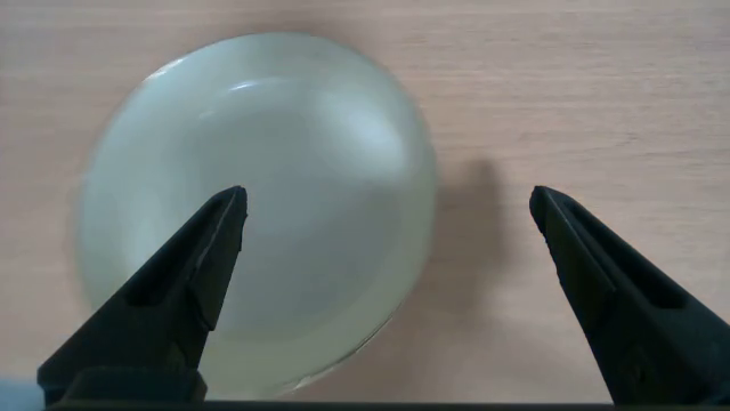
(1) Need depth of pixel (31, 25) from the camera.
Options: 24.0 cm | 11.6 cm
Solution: 24.0 cm
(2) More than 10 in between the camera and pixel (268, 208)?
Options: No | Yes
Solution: No
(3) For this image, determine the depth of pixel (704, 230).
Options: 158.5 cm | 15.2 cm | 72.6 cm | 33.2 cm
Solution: 15.2 cm
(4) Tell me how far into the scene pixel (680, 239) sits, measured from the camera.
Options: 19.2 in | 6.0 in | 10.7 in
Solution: 6.0 in
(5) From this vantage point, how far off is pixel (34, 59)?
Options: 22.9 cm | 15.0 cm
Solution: 22.9 cm
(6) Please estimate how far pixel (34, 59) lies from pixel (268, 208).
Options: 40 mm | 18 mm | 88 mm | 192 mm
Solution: 192 mm
